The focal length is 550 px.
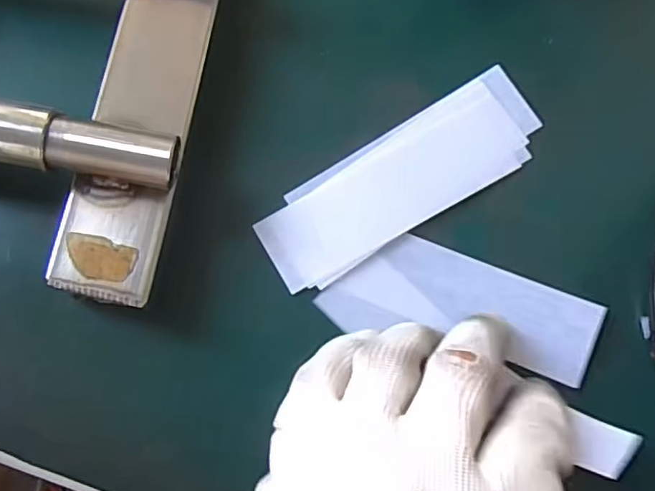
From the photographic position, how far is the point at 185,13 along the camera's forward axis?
0.211m

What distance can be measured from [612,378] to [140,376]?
0.179m

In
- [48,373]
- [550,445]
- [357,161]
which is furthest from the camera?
[357,161]

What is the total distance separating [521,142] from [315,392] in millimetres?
141

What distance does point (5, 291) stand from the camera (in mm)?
206

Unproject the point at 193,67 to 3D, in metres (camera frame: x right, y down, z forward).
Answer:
(-0.053, -0.070, 0.208)

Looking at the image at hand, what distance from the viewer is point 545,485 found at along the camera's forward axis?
16.5cm

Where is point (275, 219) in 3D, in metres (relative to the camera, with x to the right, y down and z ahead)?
(-0.022, -0.011, 0.226)

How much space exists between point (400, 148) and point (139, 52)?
0.115 meters

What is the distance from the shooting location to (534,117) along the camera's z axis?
0.832 feet

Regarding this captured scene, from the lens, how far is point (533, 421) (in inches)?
7.07

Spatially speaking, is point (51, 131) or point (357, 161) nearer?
point (51, 131)

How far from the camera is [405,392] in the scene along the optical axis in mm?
178

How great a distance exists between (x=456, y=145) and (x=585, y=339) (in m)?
0.088

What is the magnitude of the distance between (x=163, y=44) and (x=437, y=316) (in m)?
0.152

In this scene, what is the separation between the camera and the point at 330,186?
23.2cm

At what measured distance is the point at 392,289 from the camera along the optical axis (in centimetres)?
23.0

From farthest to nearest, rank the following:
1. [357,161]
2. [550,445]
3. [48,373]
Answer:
[357,161], [48,373], [550,445]

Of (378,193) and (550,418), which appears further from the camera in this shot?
(378,193)

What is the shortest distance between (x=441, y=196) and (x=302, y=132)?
65 mm

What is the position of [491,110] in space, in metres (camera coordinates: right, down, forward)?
(0.067, -0.059, 0.250)

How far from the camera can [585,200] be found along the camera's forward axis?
25.1 cm

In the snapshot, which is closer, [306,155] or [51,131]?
[51,131]
